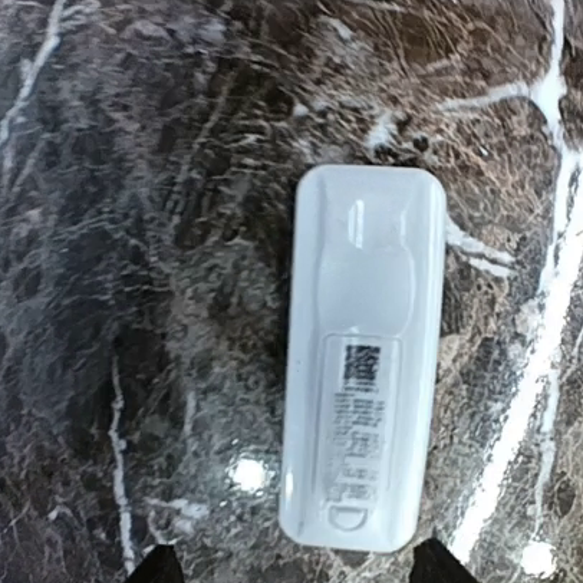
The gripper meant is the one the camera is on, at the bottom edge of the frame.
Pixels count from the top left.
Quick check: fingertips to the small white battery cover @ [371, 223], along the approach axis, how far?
approx. 84 mm
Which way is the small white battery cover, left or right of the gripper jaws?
right
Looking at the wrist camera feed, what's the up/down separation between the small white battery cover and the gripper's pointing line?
up 49 mm
